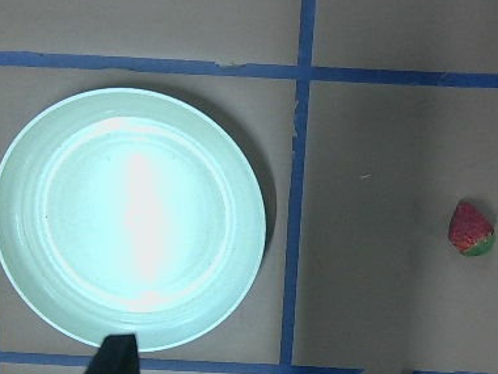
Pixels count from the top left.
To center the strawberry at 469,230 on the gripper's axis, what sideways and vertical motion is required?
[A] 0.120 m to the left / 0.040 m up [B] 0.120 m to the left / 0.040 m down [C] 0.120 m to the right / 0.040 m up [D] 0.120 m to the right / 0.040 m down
D
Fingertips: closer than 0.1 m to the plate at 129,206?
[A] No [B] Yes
A
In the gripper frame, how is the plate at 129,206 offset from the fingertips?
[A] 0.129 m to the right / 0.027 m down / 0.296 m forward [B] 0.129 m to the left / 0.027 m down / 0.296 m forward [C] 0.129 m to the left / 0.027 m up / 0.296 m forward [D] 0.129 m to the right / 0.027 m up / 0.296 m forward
B
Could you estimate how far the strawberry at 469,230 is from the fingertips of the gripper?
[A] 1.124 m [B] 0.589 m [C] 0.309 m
C
